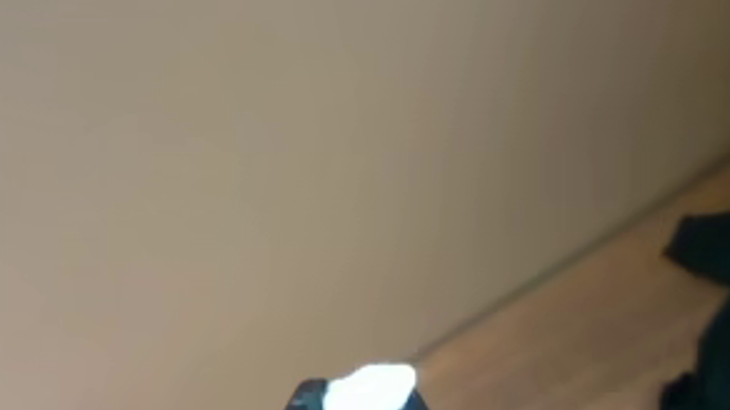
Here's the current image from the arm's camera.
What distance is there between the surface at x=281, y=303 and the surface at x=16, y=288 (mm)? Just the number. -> 199
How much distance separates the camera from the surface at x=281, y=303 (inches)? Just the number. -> 25.8
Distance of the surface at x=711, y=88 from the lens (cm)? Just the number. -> 70.6
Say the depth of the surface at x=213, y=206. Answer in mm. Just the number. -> 569
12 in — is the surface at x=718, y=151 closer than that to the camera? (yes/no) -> no
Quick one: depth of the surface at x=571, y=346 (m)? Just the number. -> 0.708
